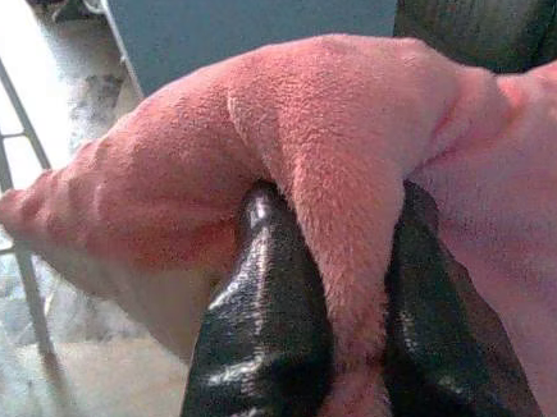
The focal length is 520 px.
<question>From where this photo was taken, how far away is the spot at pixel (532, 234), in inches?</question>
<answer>~4.1 inches</answer>
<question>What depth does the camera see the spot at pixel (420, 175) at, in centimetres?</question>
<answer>~9.9 centimetres</answer>
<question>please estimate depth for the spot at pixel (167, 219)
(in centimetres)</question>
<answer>~11.5 centimetres</answer>
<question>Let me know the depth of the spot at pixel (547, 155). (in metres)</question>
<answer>~0.109 metres</answer>
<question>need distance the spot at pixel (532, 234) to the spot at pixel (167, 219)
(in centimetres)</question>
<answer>~7.7 centimetres</answer>
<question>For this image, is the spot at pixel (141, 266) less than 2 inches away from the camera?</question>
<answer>no</answer>
